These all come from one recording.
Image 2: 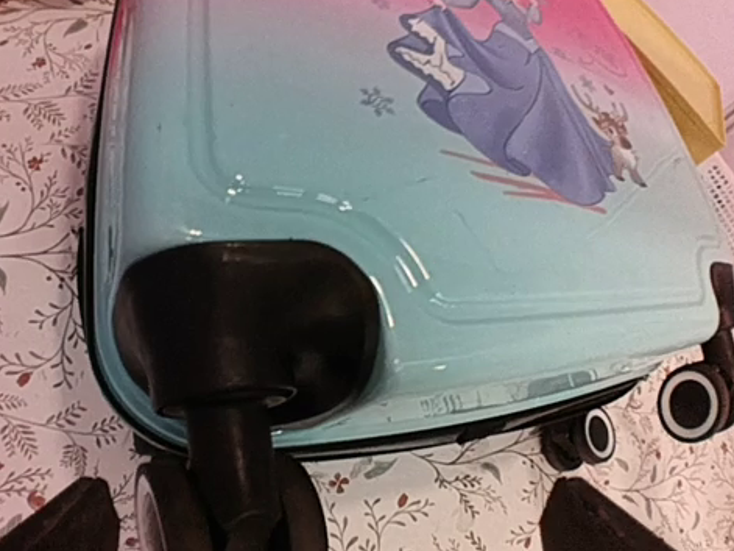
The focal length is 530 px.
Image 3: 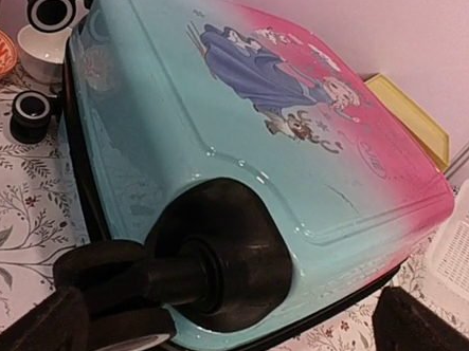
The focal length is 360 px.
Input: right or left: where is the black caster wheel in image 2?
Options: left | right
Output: left
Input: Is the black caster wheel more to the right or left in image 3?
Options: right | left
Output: left
